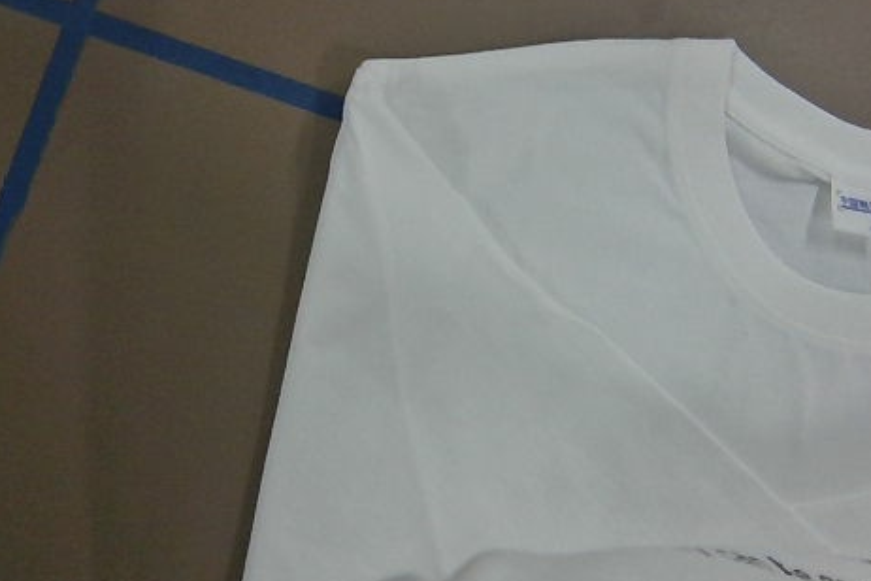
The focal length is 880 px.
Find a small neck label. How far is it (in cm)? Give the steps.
Location: (862, 212)
Edge pixels: (859, 235), (868, 190)
Size in pixels = sqrt((868 - 859)^2 + (235 - 190)^2) = 46 px
Physical size: about 2.0 cm
Depth = focal length * physical size / size in pixels = 880 * 2.0 / 46 = 38.3 cm
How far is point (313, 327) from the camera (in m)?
0.338
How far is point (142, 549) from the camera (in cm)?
32.1
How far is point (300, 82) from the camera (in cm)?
34.9
